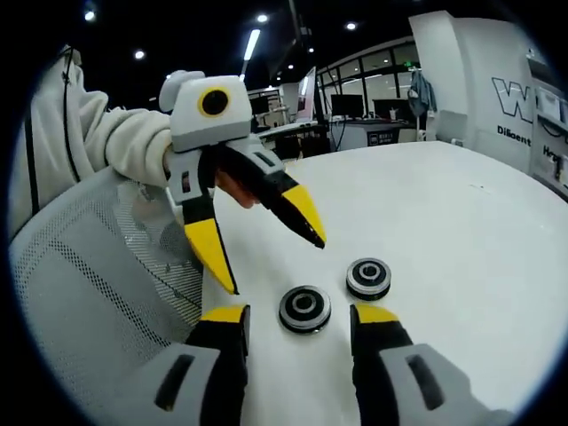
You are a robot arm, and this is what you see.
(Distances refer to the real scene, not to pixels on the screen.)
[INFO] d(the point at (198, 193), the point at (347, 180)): 34.4cm
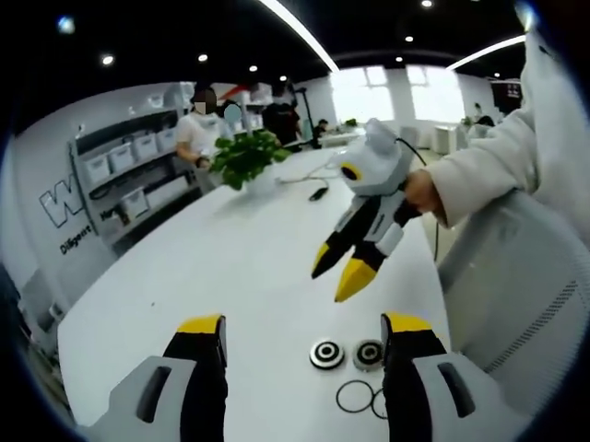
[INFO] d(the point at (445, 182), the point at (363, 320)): 22.1cm
